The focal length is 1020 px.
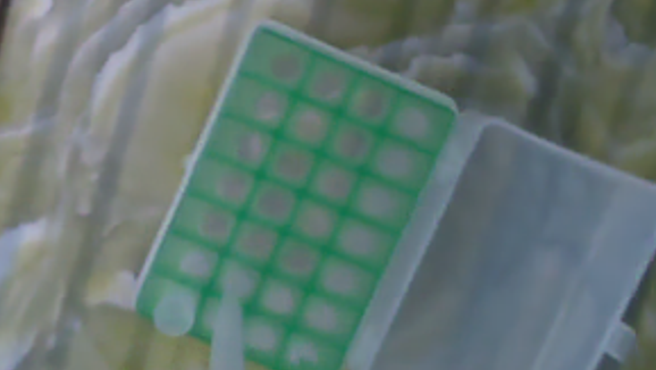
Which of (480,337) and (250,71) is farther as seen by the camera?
(480,337)

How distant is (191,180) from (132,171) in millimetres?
137

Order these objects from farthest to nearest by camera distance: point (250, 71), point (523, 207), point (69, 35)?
point (523, 207) > point (69, 35) > point (250, 71)

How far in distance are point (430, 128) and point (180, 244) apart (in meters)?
0.11

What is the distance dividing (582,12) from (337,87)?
0.621ft

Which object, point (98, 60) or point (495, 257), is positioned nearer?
point (98, 60)

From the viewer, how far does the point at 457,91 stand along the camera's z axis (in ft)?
1.72

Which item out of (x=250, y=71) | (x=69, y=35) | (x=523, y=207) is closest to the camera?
(x=250, y=71)

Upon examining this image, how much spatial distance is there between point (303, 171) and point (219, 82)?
0.458 feet

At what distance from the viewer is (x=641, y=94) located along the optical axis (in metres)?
0.53

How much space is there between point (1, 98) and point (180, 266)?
0.17m

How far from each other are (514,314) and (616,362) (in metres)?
0.06

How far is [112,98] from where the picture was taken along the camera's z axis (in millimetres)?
513

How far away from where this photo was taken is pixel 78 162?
518mm

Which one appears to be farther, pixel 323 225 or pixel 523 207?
pixel 523 207

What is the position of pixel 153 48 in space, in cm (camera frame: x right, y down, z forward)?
(-8.8, -6.9, 51.0)

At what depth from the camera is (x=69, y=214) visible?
52.3 centimetres

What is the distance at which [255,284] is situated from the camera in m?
0.40

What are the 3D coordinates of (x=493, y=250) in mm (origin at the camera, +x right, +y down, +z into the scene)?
(85, 33, 542)

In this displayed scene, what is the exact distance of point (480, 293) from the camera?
546 millimetres

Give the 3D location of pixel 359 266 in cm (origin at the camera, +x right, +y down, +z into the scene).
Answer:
(1.2, 3.1, 40.0)

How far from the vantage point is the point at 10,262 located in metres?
0.53

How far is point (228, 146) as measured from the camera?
38.9 centimetres
